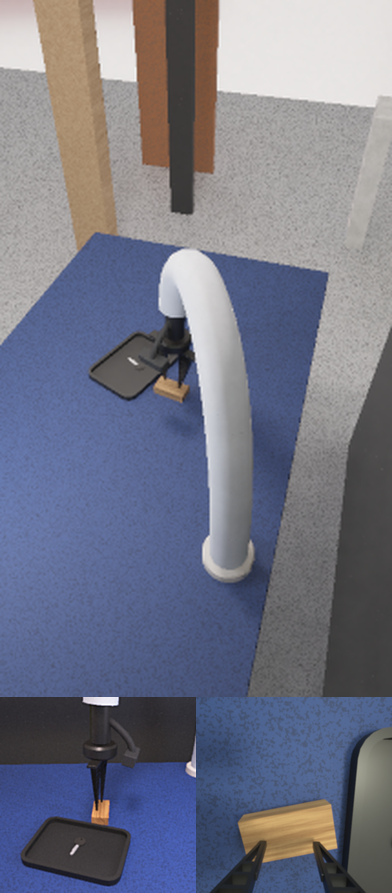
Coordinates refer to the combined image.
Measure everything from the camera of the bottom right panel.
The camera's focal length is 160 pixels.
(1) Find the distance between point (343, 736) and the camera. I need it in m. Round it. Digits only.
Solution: 0.14
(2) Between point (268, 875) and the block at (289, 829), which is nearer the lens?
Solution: block at (289, 829)
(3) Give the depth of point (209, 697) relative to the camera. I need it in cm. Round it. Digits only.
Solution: 12
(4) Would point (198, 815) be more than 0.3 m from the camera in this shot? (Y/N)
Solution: N
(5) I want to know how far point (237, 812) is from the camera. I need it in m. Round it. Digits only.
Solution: 0.14
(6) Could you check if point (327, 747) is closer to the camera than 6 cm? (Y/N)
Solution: N
